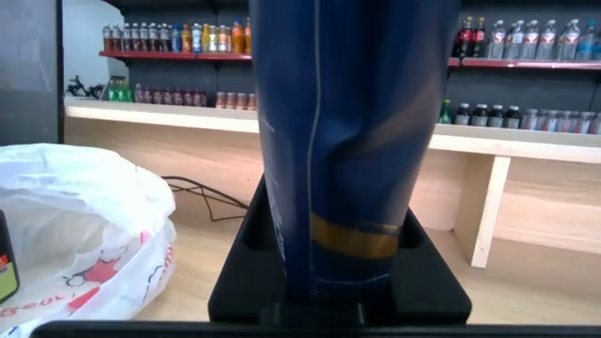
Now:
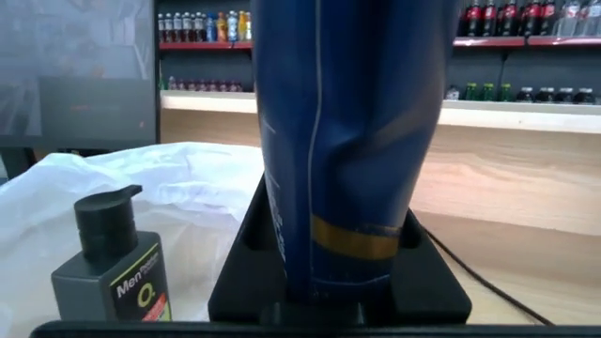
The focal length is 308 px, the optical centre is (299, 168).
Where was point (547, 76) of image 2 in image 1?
[481, 94]
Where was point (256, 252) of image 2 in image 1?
on the gripper
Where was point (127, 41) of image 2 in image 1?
[32, 59]
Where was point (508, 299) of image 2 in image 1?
hidden
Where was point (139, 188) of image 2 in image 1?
out of view
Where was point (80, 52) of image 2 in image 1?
out of view
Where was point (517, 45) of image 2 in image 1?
[454, 65]
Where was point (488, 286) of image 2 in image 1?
hidden
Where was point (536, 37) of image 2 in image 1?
[469, 58]
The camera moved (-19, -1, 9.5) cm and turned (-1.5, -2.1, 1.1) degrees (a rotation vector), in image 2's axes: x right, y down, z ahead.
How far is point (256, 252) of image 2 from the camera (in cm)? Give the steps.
In image 1: it moves with the camera, so can't triangulate
Estimated depth ≈ 8.0 cm
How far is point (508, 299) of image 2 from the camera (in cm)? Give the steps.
In image 1: hidden, so can't triangulate
Estimated depth ≈ 30.9 cm
